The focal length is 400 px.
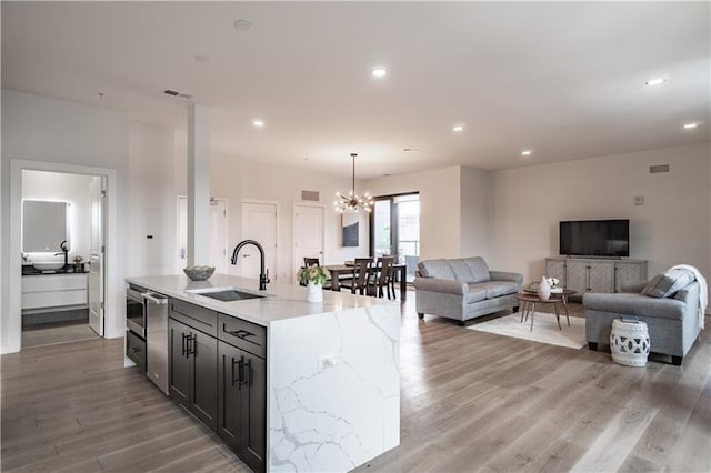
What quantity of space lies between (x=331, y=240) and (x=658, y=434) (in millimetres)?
7863

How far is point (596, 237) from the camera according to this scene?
24.6 feet

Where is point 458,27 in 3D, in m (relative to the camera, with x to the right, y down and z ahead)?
(0.76, -1.56, 2.94)

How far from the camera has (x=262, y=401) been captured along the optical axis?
2.01 m

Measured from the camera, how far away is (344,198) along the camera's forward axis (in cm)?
938

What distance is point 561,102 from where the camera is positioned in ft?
15.1

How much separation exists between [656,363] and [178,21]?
17.5ft

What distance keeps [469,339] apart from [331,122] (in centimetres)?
339

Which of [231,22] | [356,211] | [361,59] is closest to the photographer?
[231,22]

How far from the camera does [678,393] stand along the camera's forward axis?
3.25 m

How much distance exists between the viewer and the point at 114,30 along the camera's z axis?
299 centimetres

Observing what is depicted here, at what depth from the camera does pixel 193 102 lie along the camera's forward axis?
184 inches

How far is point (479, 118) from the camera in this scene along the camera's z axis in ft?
17.1

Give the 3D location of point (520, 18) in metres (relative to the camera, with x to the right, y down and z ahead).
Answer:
(1.18, -1.57, 2.83)

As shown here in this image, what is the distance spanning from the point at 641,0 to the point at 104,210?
19.2 ft

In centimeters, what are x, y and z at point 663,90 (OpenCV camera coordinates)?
(330, -157, 423)

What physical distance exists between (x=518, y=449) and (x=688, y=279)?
11.1 feet

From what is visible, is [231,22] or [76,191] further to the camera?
[76,191]

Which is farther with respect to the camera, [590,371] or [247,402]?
[590,371]

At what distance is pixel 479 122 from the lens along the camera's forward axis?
5.41 m

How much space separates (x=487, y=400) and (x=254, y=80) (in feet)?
11.9

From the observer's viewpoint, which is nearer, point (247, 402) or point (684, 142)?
point (247, 402)

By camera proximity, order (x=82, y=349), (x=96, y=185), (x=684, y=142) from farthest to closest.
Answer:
(x=684, y=142) > (x=96, y=185) > (x=82, y=349)
